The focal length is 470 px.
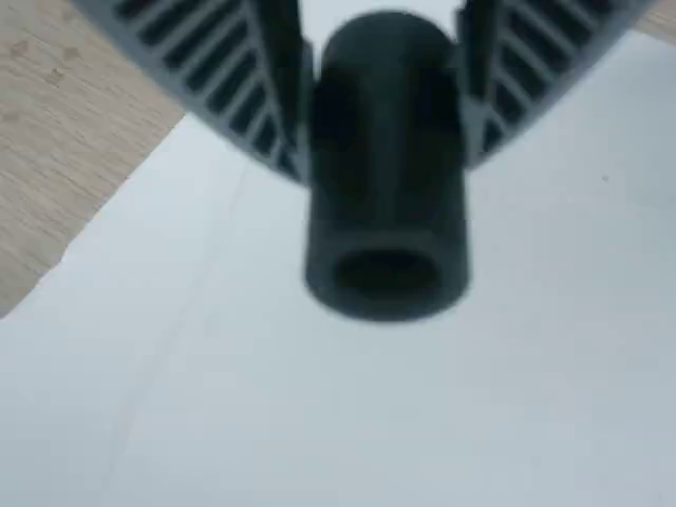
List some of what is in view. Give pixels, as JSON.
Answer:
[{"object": "sleeve", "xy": [388, 212]}]

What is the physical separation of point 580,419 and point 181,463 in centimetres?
22.7

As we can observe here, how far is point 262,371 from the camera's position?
0.837ft

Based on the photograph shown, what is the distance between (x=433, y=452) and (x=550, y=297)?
112mm

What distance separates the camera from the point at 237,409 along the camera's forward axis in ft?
0.871

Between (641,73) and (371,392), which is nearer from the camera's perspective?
(641,73)

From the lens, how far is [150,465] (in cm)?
28.3

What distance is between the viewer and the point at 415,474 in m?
0.277

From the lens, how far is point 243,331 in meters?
0.245

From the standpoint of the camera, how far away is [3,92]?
20.5cm

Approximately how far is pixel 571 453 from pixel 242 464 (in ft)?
0.615

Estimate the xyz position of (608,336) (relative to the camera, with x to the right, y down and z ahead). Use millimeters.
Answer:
(128, 41, 237)

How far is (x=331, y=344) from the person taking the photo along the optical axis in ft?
0.810

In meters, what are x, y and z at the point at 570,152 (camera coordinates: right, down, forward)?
(0.093, -0.043, 0.201)

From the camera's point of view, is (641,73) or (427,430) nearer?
(641,73)

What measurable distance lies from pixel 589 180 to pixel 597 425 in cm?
13.9

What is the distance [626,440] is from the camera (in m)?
0.262
